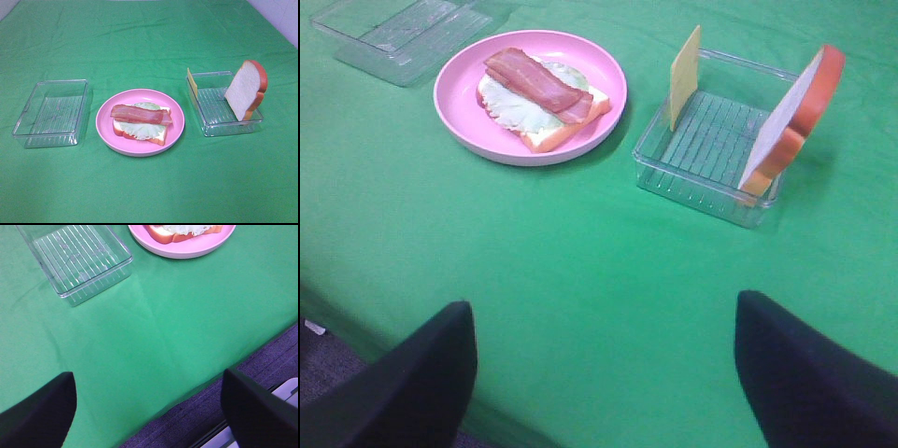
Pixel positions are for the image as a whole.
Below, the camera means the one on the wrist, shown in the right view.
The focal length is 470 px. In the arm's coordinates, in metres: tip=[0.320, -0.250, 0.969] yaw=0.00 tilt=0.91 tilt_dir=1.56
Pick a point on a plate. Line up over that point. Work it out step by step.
Plate: at (459, 103)
Going straight down, the gripper lands at: (583, 431)
Offset right in the picture ≈ -0.140 m
Offset up in the picture ≈ 0.327 m
Picture right, in the arm's axes = (cos(yaw), sin(yaw)) = (cos(0.00), sin(0.00)) = (1.000, 0.000)
Picture up, in the arm's axes = (-sin(yaw), cos(yaw)) = (0.000, 1.000)
Move = offset right * picture right + offset up * picture up = -0.140 * (1.000, 0.000) + 0.327 * (0.000, 1.000) = (-0.140, 0.327) m
Goal = tip + move = (0.320, -0.250) + (-0.140, 0.327) = (0.180, 0.077) m
Distance to move = sqrt((-0.140)^2 + 0.327^2) = 0.356 m
Lined up before the move (within 0.02 m)? 0.356 >= 0.02, so no
